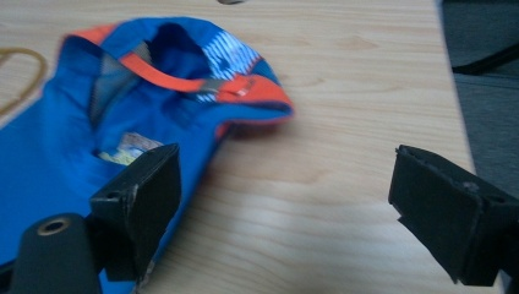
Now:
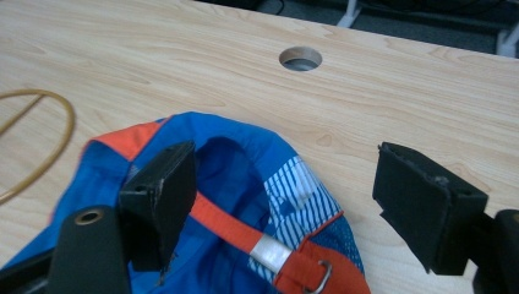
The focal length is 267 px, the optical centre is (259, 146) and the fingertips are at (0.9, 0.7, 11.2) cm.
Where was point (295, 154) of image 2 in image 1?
[224, 30]
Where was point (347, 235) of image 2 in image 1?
[267, 69]
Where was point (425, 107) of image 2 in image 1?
[331, 9]
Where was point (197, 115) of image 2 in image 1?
[148, 19]
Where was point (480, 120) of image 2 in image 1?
[372, 11]
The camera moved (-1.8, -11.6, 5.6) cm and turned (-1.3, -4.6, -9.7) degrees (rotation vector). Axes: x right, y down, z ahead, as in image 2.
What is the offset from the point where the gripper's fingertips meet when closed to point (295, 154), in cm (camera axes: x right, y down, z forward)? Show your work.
In image 1: (224, 30)
Lens distortion: small
Corrected for the turn = (224, 30) rotated by (1.3, 4.6, 9.7) degrees = (266, 21)
Disparity in y = 21 − 154 = -133 px
Pixels from centre = 21 − 146 = -125 px
Depth = (focal length × move down − pixels from centre × move ahead) ÷ disparity = (267 × (-11.6) − (-125) × 5.6) ÷ (-133) = (-3097.2 − (-700)) ÷ (-133) = -2397.2 ÷ (-133) = 18.0 cm
Right of the camera = (x − centre x) × depth ÷ focal length = (295 − 259) × 18.0 ÷ 267 = 2.4 cm
Down from the camera = (y − centre y) × depth ÷ focal length = (154 − 146) × 18.0 ÷ 267 = 0.5 cm
From the fingertips = (right, down, depth) − fingertips = (2.4, 0.5, 18.0) − (0.9, 0.7, 11.2) = (1.5, -0.2, 6.8) cm
Between the fingers? no
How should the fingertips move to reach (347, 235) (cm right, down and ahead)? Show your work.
In image 1: (267, 69)
Lens distortion: small
Corrected for the turn = (267, 69) rotated by (1.3, 4.6, 9.7) degrees = (302, 66)
Disparity in y = 66 − 235 = -169 px
Pixels from centre = 66 − 146 = -80 px
Depth = (focal length × move down − pixels from centre × move ahead) ÷ disparity = (267 × (-11.6) − (-80) × 5.6) ÷ (-169) = (-3097.2 − (-448)) ÷ (-169) = -2649.2 ÷ (-169) = 15.7 cm
Right of the camera = (x − centre x) × depth ÷ focal length = (347 − 259) × 15.7 ÷ 267 = 5.2 cm
Down from the camera = (y − centre y) × depth ÷ focal length = (235 − 146) × 15.7 ÷ 267 = 5.2 cm
From the fingertips = (right, down, depth) − fingertips = (5.2, 5.2, 15.7) − (0.9, 0.7, 11.2) = (4.3, 4.5, 4.5) cm
Between the fingers? no
